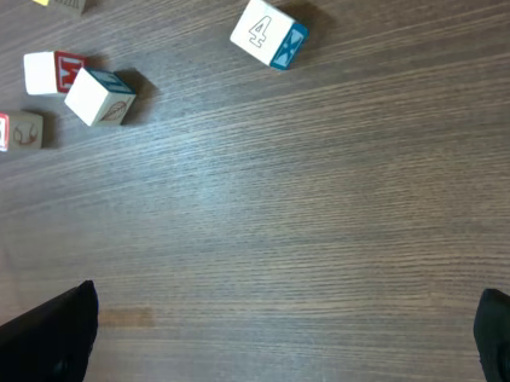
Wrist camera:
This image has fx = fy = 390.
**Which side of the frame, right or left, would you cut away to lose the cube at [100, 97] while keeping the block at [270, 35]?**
left

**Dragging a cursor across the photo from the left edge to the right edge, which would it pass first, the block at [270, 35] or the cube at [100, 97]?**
the cube

